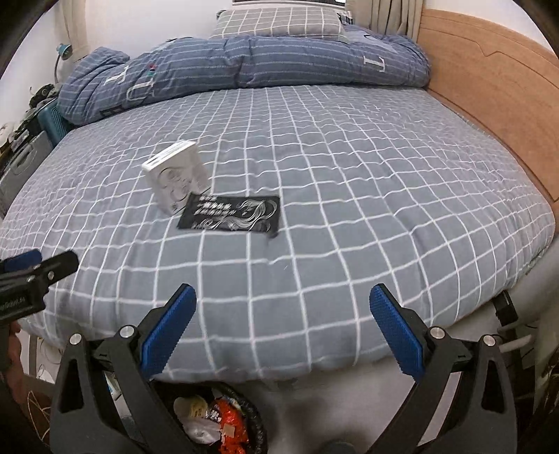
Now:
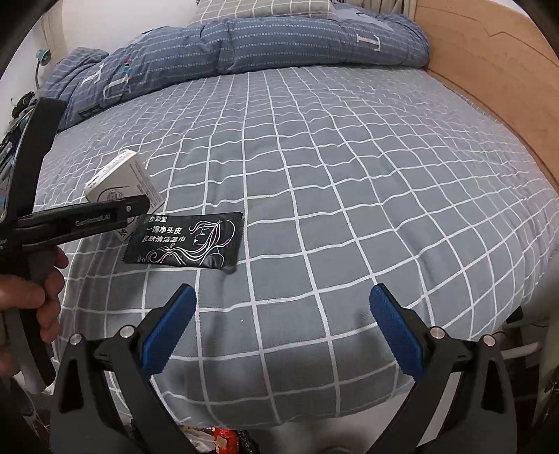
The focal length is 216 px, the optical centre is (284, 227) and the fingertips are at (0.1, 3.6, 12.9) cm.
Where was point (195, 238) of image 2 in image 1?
[243, 212]
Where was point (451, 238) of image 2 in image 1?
[437, 221]
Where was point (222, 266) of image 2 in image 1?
[268, 231]
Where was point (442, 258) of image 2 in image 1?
[430, 234]
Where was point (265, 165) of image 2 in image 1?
[293, 164]
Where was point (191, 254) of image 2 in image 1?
[241, 222]
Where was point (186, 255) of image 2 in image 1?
[237, 223]
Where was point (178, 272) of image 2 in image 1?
[230, 236]
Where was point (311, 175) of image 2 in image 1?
[329, 174]
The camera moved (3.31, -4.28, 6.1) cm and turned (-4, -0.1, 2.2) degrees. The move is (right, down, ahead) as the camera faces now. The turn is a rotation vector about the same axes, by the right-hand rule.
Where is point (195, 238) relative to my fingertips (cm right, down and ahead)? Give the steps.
Same point in image 1: (243, 212)
Lens distortion: too large to triangulate
Estimated depth ≈ 18.3 cm
Right of the camera ≈ -8.0 cm
Down from the camera ≈ 1.0 cm
Offset = (right, down, depth) - fingertips = (-8.0, 1.0, 18.3) - (0.1, 3.6, 12.9) = (-8.1, -2.6, 5.4) cm
If I closed now, would that point be between the fingertips? no
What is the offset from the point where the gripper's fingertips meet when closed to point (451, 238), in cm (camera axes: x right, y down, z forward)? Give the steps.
Same point in image 1: (437, 221)
Lens distortion: too large to triangulate
Estimated depth ≈ 17.1 cm
Right of the camera ≈ 16.9 cm
Down from the camera ≈ 1.1 cm
Offset = (right, down, depth) - fingertips = (16.9, 1.1, 17.1) - (0.1, 3.6, 12.9) = (16.8, -2.5, 4.2) cm
If I closed now, would that point be between the fingertips? no
